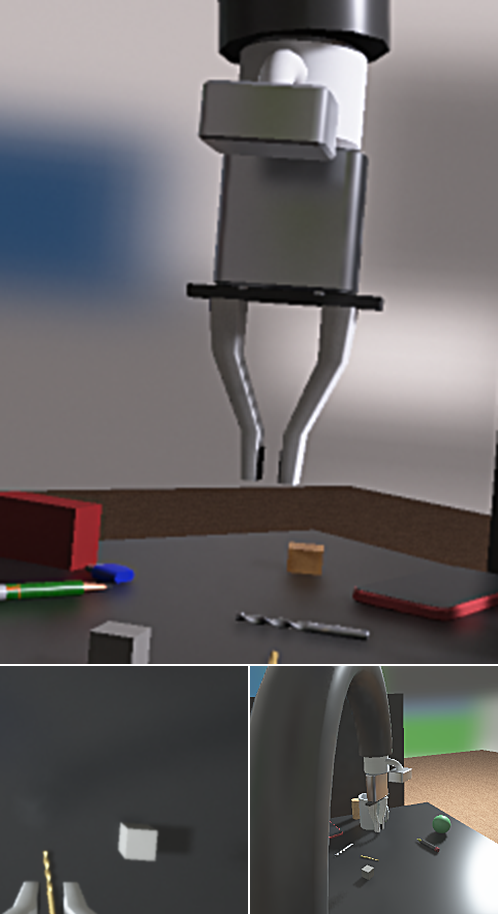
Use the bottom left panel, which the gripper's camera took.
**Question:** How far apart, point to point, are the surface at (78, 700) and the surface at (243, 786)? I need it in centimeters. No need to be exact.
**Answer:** 14 centimeters

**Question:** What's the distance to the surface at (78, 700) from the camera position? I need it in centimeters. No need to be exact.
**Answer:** 22 centimeters

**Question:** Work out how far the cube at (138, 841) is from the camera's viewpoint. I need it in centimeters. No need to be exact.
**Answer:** 22 centimeters

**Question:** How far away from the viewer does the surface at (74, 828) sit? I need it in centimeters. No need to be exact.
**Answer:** 23 centimeters

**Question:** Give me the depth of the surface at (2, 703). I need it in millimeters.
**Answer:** 207 millimeters

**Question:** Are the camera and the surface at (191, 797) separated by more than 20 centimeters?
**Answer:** yes

